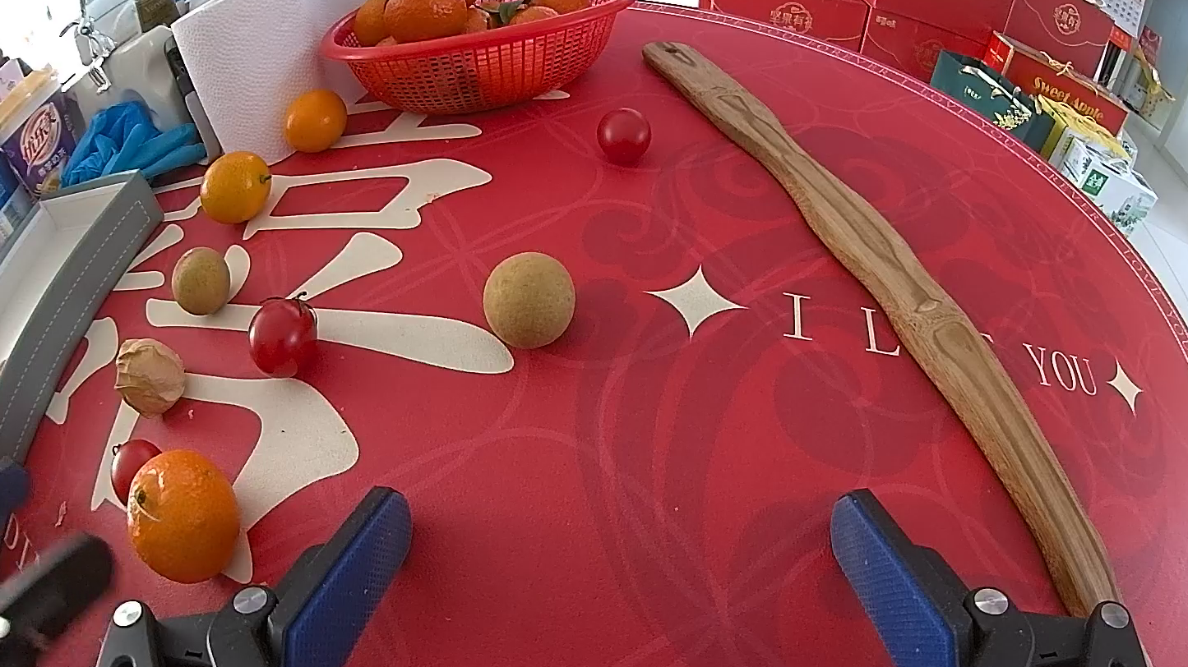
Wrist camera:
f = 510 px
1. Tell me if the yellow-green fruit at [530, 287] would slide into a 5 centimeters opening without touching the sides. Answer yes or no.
yes
